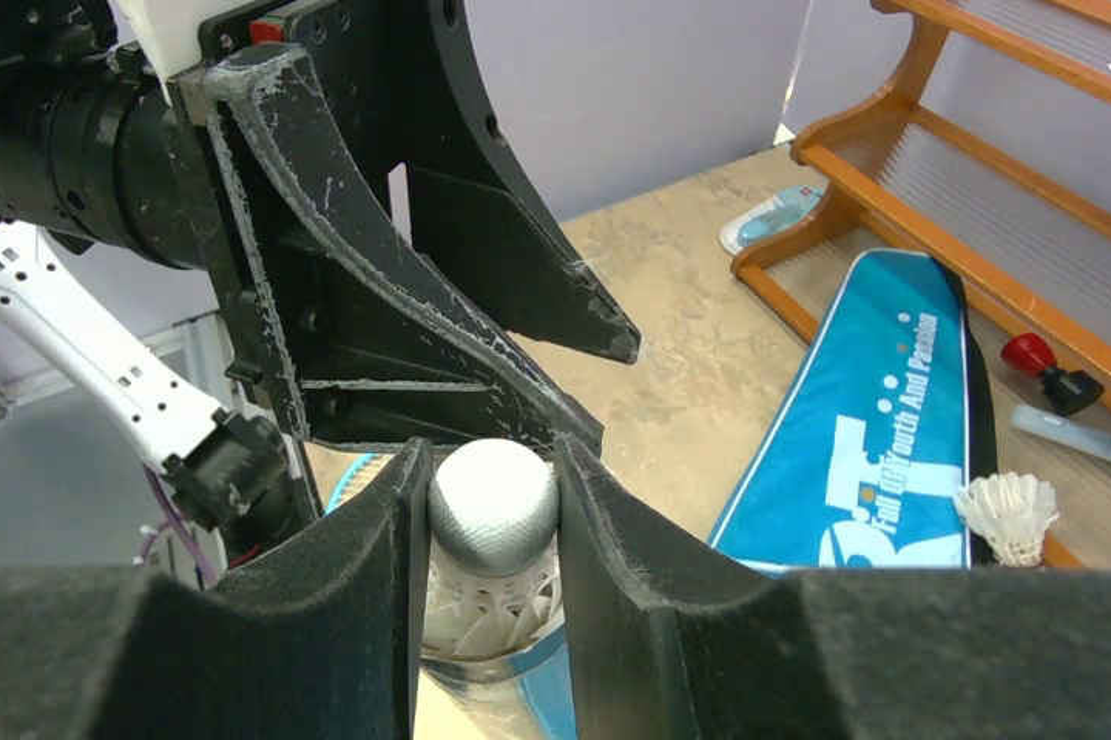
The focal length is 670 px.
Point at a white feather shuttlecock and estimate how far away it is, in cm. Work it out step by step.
Pixel: (1005, 501)
Edge pixels: (986, 538), (1048, 484)
Apparent size = √((1048 − 986)² + (538 − 484)²) = 82 px
Real size ≈ 6.0 cm
Distance = focal length × real size ÷ apparent size = 670 × 6.0 ÷ 82 = 49.0 cm
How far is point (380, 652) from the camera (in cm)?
7.7
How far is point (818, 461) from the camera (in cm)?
57.6
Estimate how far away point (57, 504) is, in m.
0.643
